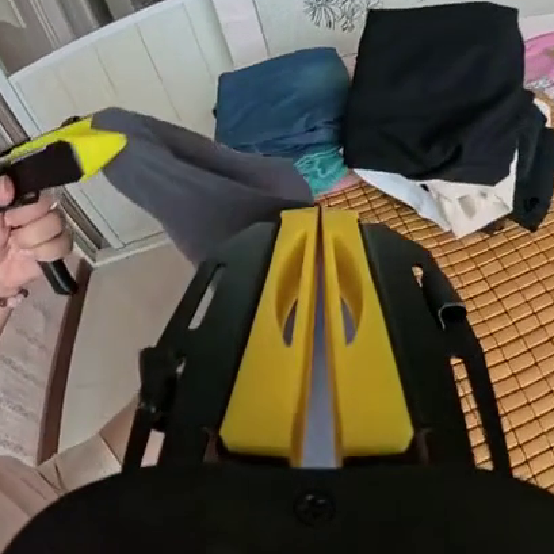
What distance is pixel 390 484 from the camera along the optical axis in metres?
0.052

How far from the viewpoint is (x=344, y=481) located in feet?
0.174

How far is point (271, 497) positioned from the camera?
0.171 ft

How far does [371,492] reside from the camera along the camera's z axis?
0.051 metres

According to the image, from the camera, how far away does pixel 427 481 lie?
0.167 feet

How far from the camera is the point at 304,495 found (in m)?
0.052
